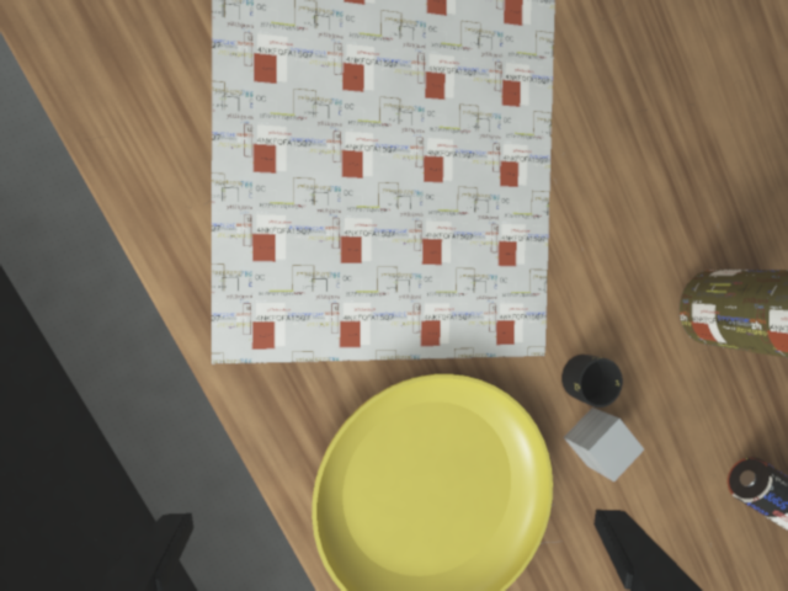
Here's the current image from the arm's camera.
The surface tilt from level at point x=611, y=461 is 0 deg.
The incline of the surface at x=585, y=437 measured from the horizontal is 90 deg.
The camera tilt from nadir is 14 deg.
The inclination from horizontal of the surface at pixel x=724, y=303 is 90 deg.
